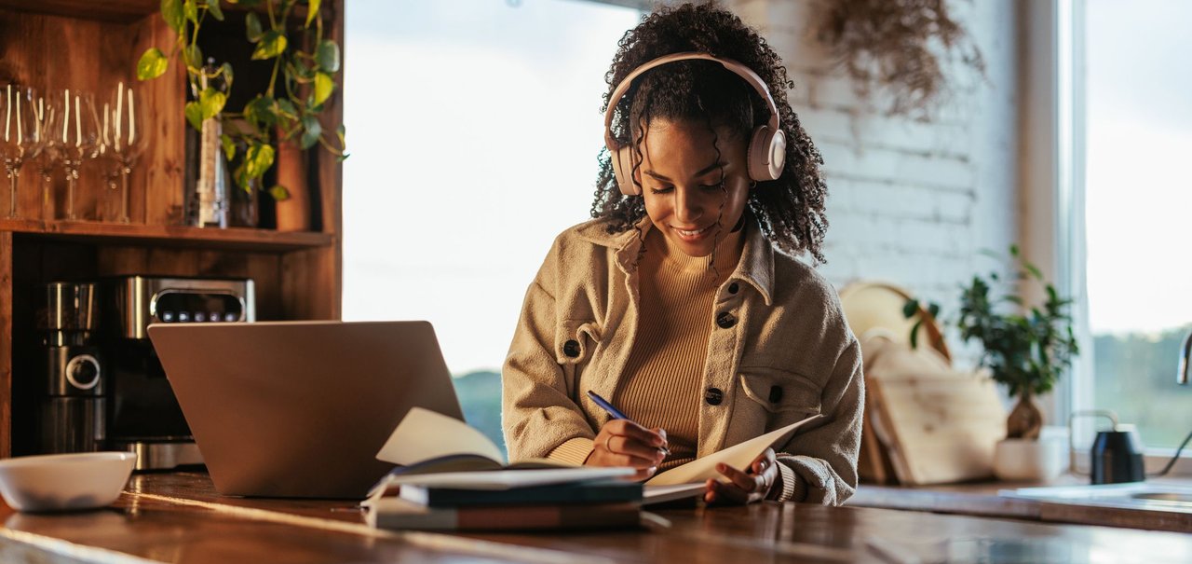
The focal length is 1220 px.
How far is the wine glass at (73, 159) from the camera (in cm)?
210.2
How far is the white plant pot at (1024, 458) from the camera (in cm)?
291.2
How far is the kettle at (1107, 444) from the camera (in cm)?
281.8
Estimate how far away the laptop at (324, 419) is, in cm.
130.9
